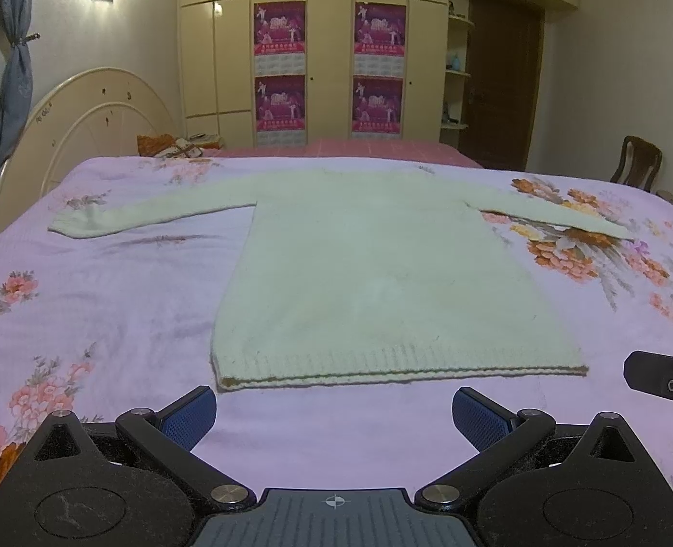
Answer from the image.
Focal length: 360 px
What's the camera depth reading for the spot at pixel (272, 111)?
2.64 metres
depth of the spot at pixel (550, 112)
2.96 metres
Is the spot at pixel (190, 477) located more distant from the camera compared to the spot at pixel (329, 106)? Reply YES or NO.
NO
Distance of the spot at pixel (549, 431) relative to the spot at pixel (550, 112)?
3.98 metres
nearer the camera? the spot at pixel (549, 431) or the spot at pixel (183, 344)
the spot at pixel (549, 431)
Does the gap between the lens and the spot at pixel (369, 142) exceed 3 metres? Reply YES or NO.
NO
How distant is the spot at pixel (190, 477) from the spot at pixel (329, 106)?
2.94 metres
